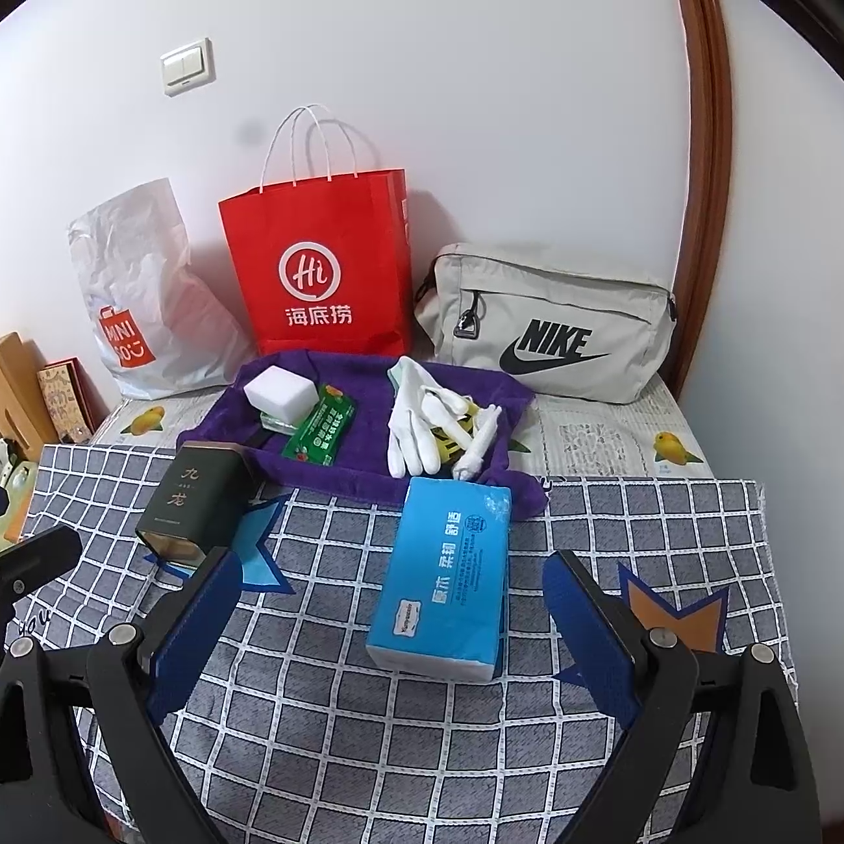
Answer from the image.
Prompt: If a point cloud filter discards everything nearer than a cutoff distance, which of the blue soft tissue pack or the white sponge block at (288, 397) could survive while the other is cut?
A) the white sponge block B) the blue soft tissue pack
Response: A) the white sponge block

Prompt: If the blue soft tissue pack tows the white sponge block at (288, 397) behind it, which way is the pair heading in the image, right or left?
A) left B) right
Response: B) right

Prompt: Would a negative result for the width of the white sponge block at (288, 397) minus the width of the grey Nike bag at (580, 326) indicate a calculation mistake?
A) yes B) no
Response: B) no

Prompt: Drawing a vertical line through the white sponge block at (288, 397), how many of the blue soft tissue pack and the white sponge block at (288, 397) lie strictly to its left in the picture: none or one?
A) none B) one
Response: A) none

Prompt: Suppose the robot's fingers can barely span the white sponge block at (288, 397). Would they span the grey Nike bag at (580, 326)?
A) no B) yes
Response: A) no

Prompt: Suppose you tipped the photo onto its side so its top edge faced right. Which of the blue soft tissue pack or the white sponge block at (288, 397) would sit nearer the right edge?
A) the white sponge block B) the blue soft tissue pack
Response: A) the white sponge block

